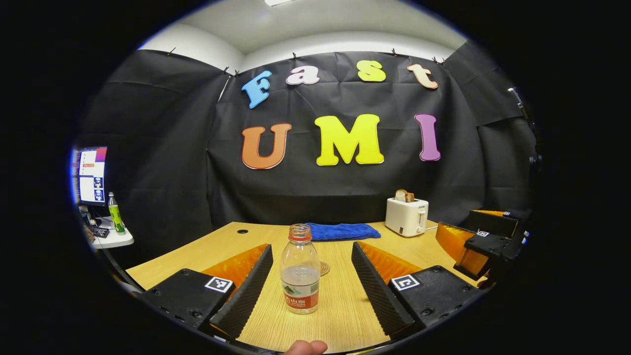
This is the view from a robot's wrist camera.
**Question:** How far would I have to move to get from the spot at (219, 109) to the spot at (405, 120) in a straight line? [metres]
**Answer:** Looks like 1.20 m.

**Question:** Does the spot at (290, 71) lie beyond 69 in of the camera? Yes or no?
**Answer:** no

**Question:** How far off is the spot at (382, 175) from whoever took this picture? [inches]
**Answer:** Its depth is about 29 in.

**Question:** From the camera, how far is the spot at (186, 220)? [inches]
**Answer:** The depth is 24 in.

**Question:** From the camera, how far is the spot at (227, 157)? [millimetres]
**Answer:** It's about 822 mm away.

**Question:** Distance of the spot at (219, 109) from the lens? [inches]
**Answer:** Maybe 34 in.

